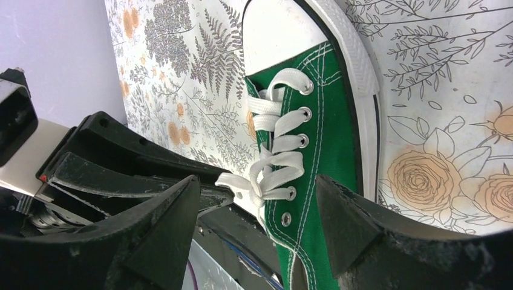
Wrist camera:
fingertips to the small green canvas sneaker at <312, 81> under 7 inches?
yes

